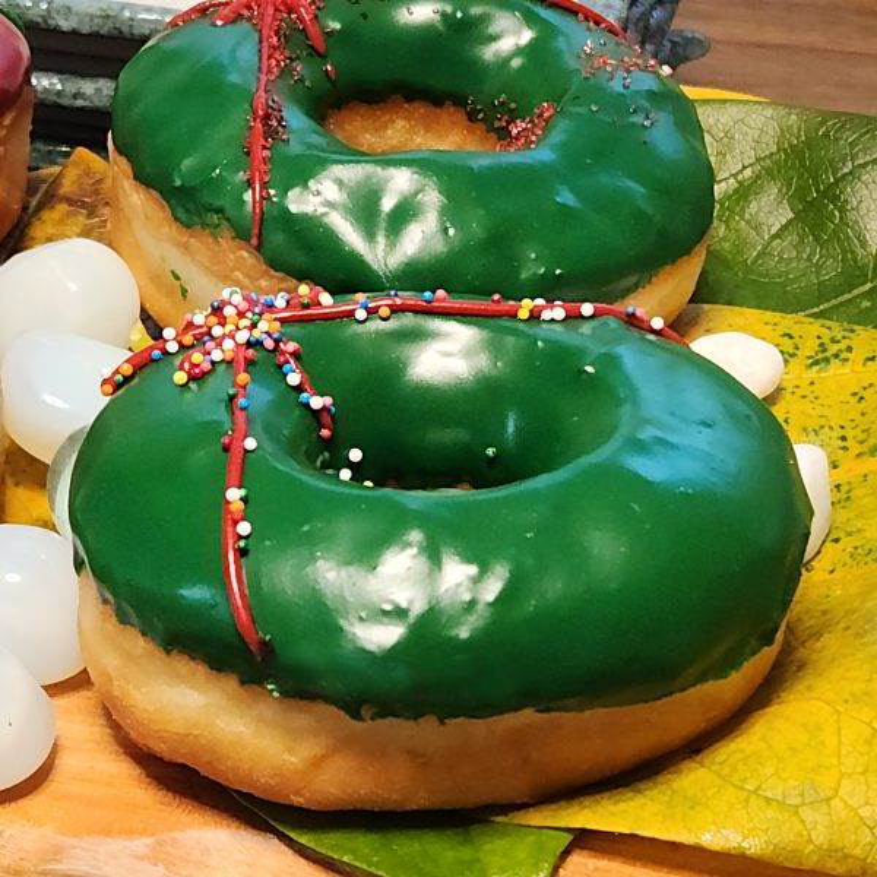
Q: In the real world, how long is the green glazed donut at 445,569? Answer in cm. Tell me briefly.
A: It comes to about 9.1 cm.
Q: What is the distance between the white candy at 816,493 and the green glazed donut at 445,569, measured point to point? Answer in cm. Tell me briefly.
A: Estimated: 7.5 cm.
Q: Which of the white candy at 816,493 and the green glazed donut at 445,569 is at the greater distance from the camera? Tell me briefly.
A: The white candy, I'd say.
